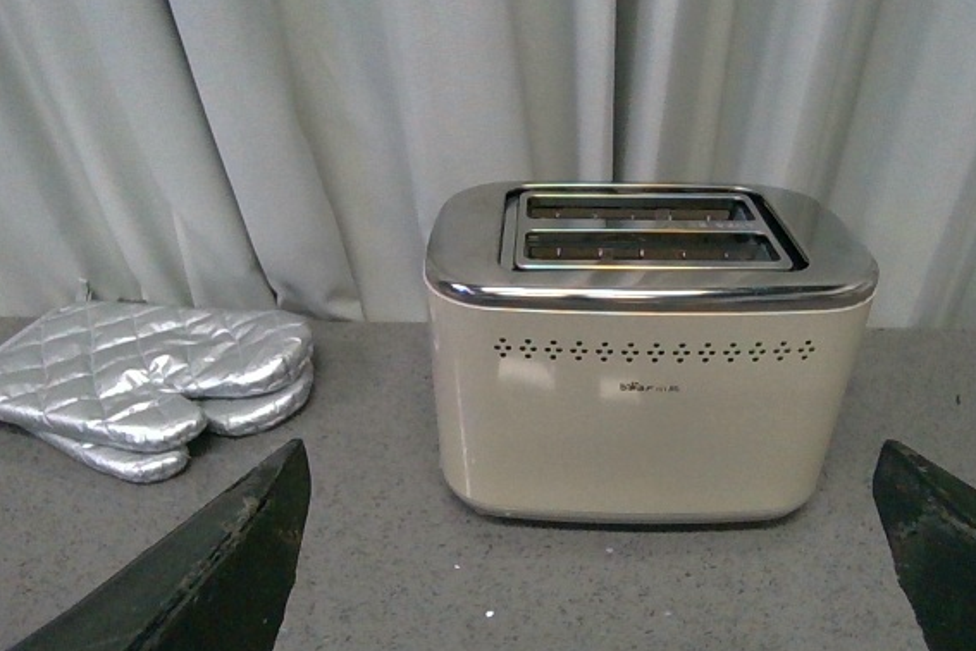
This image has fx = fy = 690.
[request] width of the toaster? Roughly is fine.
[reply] 23 cm
